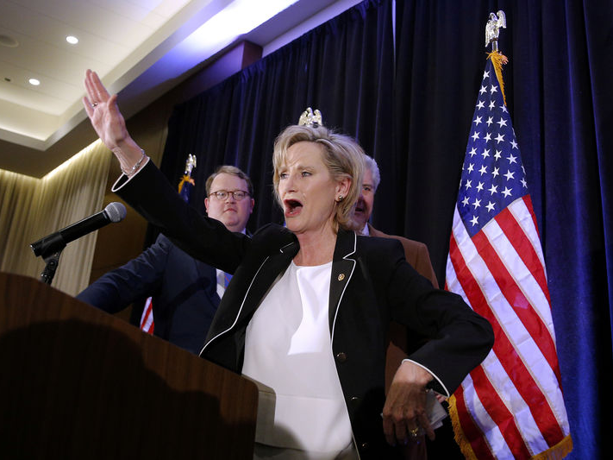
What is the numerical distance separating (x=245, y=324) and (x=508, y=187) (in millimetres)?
1796

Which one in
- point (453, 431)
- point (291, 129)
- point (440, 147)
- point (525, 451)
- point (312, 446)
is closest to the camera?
point (312, 446)

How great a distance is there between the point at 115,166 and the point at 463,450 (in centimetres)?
665

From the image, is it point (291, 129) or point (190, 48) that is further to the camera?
point (190, 48)

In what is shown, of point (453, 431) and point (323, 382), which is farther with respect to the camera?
point (453, 431)

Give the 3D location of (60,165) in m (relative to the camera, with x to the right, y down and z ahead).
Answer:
(-4.43, -1.17, 10.08)

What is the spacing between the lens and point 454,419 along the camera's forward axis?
251 centimetres

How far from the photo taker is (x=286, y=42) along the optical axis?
559 centimetres

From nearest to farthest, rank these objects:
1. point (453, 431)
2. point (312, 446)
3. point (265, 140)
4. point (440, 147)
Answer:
point (312, 446) → point (453, 431) → point (440, 147) → point (265, 140)

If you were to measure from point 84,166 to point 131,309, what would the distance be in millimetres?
4085

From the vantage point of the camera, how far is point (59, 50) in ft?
23.1

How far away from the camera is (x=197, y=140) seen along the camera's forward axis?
6.28m

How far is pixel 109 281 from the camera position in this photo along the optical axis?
2.39m

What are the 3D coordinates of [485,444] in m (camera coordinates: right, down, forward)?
(0.76, 0.91, 2.40)

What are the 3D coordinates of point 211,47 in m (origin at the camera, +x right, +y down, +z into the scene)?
(-1.00, -1.92, 5.93)

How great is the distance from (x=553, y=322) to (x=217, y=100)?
4.45 m

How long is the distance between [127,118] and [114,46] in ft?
4.34

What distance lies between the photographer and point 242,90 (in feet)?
18.8

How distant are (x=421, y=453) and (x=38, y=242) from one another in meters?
1.26

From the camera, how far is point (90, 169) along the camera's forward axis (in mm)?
8781

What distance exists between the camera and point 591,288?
2501 mm

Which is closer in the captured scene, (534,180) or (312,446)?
(312,446)

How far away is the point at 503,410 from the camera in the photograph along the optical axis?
2383mm
